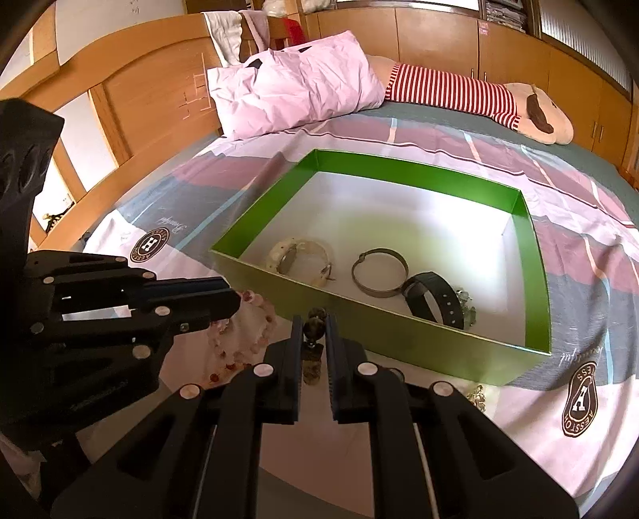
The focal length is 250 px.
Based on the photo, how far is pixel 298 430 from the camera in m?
0.15

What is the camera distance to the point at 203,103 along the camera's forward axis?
575mm

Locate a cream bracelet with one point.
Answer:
[307,250]

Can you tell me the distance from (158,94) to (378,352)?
732 mm

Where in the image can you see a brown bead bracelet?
(310, 350)

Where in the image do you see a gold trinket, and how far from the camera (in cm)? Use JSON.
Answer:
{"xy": [477, 395], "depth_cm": 14.4}

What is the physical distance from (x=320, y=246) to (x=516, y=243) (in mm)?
218

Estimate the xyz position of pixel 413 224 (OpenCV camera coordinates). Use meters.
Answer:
(0.121, -0.044, 0.286)

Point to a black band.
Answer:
(431, 299)

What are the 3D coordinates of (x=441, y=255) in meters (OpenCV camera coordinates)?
(0.140, -0.005, 0.248)

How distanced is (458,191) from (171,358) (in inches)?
14.40

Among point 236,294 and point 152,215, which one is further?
point 152,215

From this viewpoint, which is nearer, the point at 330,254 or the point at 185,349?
the point at 185,349

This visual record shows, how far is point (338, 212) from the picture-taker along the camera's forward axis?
0.32 metres

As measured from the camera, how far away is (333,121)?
61.7cm

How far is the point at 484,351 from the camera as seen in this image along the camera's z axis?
0.12 metres

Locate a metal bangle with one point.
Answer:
(379, 273)

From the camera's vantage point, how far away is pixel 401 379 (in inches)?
2.81

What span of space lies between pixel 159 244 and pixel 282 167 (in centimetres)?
25.9

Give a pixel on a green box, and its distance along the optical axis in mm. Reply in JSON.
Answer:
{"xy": [399, 327], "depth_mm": 143}

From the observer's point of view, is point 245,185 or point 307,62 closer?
point 245,185

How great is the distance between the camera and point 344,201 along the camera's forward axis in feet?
1.09

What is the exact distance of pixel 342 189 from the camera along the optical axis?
0.33 meters
